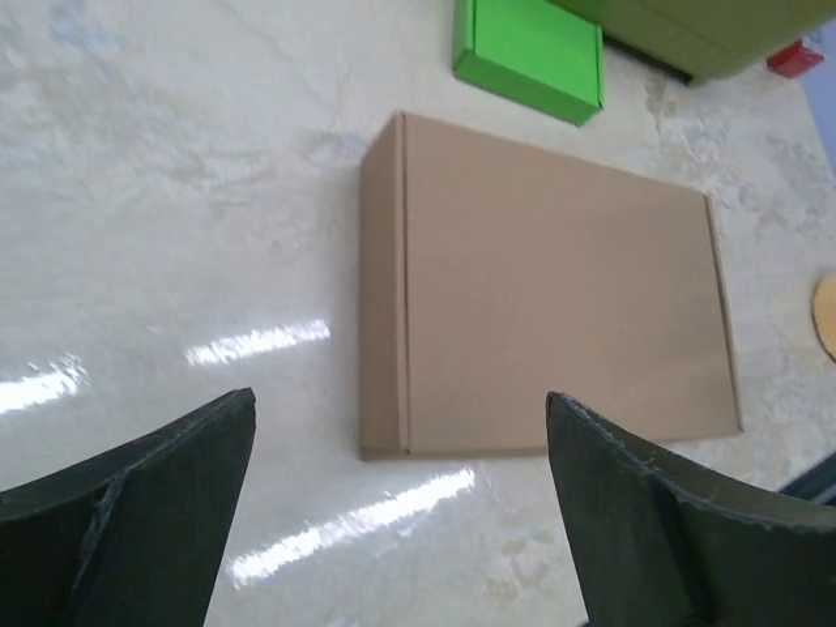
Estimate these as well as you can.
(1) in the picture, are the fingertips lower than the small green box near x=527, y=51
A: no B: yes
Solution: B
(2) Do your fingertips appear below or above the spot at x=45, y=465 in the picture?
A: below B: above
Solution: B
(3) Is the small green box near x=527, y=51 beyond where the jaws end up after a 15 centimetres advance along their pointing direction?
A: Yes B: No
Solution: A
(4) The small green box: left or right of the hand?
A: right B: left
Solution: A
